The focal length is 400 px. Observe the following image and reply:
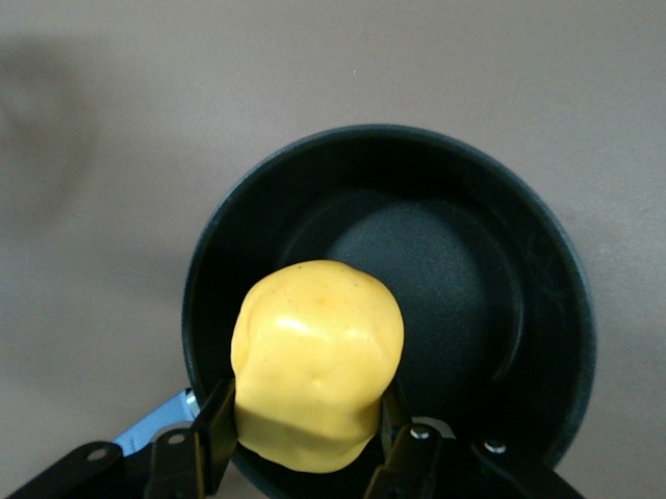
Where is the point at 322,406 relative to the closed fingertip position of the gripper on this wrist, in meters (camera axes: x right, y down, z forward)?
(0.006, -0.005, -0.023)

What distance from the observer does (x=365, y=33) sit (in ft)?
0.827

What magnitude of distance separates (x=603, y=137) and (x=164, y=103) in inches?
11.19

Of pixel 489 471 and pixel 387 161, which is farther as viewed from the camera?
pixel 387 161

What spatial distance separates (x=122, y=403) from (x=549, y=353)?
293mm

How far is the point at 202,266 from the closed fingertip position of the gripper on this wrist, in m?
0.078

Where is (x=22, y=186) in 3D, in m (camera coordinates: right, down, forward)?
(-0.259, -0.054, 0.330)

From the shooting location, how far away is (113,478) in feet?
0.335

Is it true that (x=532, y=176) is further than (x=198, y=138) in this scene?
No

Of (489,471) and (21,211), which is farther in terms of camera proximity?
(21,211)

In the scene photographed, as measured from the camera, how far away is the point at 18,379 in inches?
12.94

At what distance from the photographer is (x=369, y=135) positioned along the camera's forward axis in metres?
0.158

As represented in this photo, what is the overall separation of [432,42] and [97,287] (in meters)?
0.294

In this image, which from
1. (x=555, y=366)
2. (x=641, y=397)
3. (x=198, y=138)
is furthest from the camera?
(x=198, y=138)

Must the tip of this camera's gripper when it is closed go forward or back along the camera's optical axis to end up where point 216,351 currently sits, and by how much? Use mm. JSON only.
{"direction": "forward", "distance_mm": 33}

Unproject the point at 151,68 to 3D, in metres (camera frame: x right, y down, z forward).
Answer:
(-0.136, -0.136, 0.296)

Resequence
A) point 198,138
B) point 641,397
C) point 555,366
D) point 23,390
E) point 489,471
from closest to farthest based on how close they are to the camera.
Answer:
point 489,471 → point 555,366 → point 641,397 → point 198,138 → point 23,390

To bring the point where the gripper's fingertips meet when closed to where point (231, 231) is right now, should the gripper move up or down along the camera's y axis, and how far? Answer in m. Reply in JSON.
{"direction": "up", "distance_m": 0.069}

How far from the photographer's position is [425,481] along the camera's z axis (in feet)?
0.289

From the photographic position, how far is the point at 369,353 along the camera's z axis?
140 millimetres

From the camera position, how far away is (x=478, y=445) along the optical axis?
4.21 inches

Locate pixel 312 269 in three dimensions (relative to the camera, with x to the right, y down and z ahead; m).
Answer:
(-0.009, 0.007, 0.156)

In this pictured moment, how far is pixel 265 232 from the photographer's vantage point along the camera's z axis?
0.738 ft

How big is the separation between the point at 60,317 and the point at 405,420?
0.307 m

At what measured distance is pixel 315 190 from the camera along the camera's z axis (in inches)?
8.86

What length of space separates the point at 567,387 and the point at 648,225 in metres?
0.116

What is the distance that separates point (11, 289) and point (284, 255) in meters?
0.256
